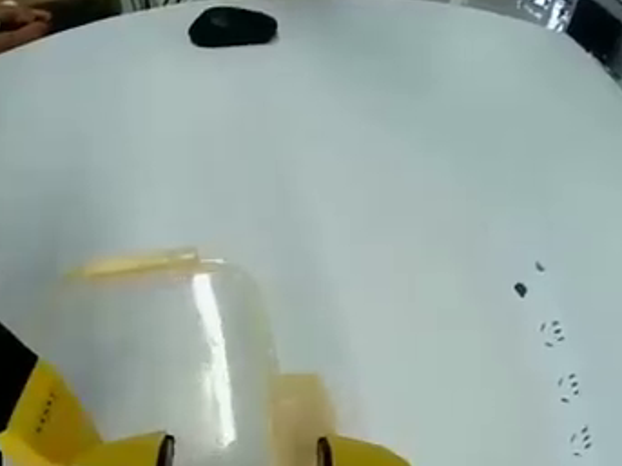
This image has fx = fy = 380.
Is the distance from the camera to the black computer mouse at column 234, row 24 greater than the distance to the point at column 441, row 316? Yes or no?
yes

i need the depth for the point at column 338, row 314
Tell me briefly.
Estimated at 22.9 cm.

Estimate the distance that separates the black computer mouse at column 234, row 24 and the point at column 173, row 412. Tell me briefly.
About 39.0 cm apart.

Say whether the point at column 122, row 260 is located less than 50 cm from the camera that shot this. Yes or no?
yes

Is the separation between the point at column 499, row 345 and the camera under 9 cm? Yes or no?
no

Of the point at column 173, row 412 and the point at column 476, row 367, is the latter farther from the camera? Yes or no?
yes

